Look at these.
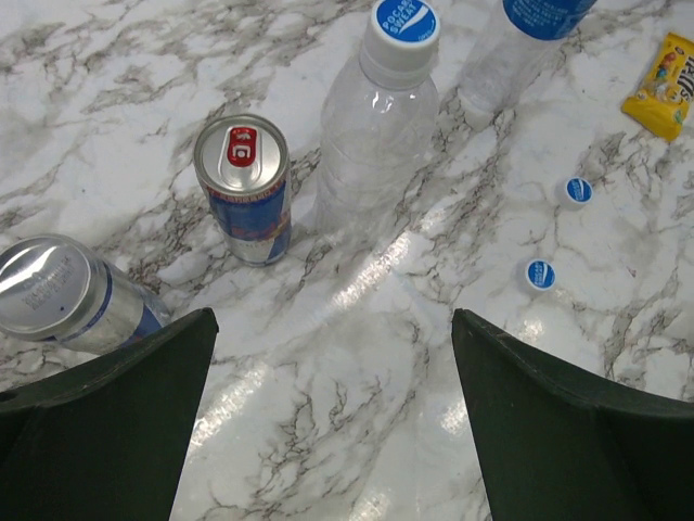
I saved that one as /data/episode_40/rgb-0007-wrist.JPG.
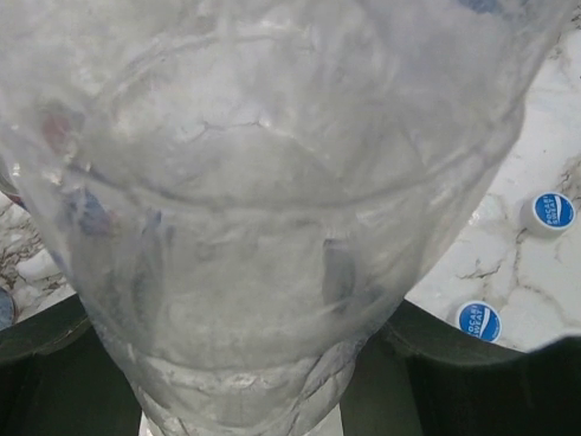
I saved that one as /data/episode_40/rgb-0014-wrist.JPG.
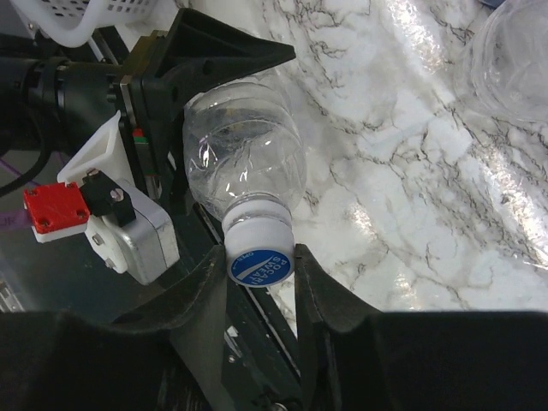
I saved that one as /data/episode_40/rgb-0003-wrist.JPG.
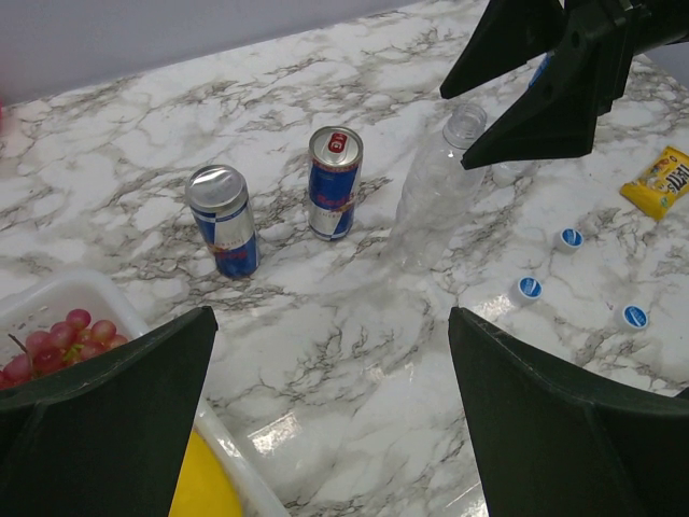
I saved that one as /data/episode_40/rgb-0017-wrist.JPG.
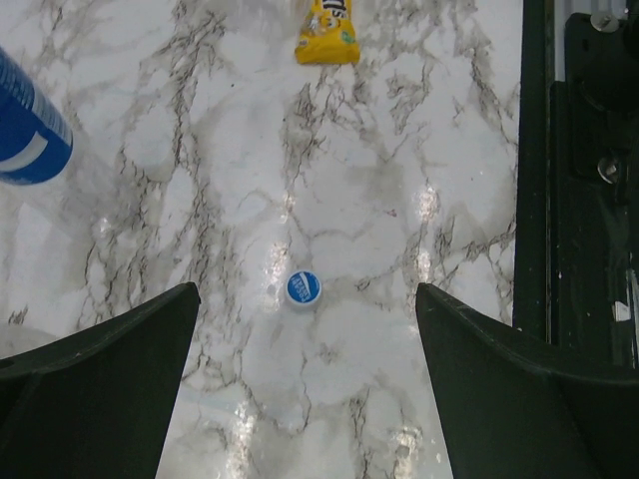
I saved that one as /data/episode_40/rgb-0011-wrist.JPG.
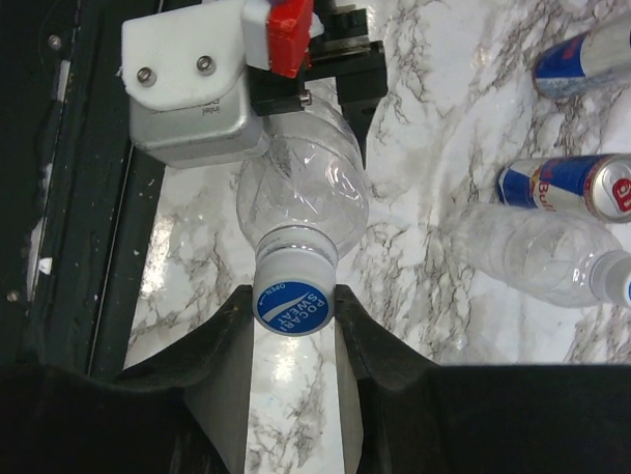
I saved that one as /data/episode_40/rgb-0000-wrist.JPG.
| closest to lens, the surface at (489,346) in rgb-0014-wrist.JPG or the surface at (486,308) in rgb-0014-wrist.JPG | the surface at (489,346) in rgb-0014-wrist.JPG |
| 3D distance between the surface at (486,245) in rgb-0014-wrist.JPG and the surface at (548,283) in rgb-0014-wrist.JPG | 4.5 cm |
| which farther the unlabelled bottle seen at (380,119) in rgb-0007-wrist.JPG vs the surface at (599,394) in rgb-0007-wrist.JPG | the unlabelled bottle seen at (380,119) in rgb-0007-wrist.JPG |
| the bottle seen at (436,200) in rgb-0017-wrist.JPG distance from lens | 36.5 cm |
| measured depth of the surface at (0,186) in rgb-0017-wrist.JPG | 50.0 cm |
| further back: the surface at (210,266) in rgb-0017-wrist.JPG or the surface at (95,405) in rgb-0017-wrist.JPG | the surface at (210,266) in rgb-0017-wrist.JPG |
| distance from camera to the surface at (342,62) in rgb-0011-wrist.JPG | 38.4 cm |
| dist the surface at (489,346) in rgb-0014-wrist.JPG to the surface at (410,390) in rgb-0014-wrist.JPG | 2.0 cm |
